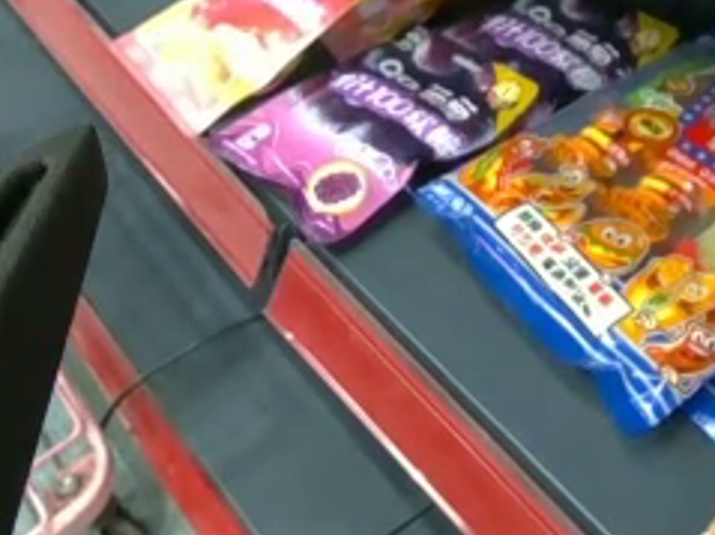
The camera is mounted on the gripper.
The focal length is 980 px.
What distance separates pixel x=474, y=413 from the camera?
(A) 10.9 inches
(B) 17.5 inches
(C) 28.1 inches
B
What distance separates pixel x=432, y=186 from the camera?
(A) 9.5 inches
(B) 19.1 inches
B
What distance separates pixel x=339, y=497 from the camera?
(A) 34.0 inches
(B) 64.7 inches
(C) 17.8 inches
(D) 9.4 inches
A
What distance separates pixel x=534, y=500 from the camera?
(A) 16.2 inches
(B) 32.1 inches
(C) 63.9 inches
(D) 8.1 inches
A
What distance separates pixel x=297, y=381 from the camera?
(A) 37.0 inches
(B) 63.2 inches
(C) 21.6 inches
A
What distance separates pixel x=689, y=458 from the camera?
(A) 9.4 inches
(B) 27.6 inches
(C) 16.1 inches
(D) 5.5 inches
C
